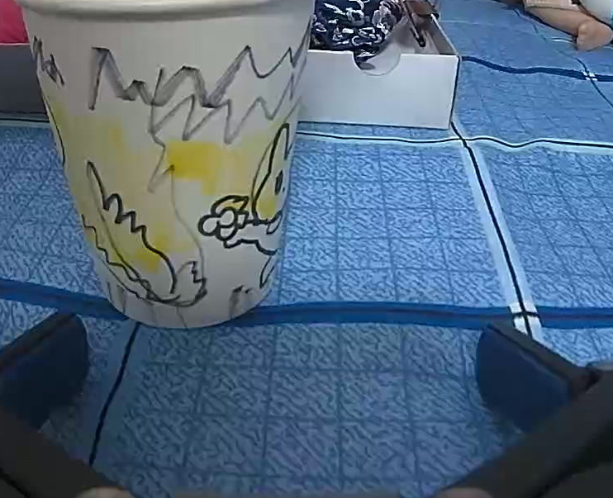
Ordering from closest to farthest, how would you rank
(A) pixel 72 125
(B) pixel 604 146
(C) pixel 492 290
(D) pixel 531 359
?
(D) pixel 531 359, (A) pixel 72 125, (C) pixel 492 290, (B) pixel 604 146

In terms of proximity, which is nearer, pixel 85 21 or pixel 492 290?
pixel 85 21

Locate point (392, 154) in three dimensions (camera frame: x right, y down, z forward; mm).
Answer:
(34, -37, 242)

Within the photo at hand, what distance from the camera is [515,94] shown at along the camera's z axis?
30.9 cm

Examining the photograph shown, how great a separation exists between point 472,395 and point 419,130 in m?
0.147

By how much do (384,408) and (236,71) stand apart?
0.084 metres

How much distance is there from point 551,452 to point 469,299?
0.110 meters

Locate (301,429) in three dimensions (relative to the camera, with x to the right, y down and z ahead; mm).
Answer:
(-1, 42, 138)

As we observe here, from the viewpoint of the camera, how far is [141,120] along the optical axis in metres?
0.121

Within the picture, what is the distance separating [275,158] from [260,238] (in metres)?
0.023

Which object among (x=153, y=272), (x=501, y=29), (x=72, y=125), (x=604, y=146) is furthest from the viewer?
(x=501, y=29)

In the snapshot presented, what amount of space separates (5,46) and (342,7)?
0.582ft

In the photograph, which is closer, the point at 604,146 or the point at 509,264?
the point at 509,264

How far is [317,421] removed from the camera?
0.458 feet

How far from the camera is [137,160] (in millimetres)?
128

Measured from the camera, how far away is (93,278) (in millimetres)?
175

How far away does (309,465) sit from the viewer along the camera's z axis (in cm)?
13.0

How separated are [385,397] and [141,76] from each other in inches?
3.64

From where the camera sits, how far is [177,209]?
13.7 cm

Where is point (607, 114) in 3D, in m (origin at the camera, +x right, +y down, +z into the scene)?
(0.164, -0.069, 0.301)

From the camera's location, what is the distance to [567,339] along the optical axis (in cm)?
16.4

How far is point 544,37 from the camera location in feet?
1.384

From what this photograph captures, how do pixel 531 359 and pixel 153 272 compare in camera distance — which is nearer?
pixel 531 359
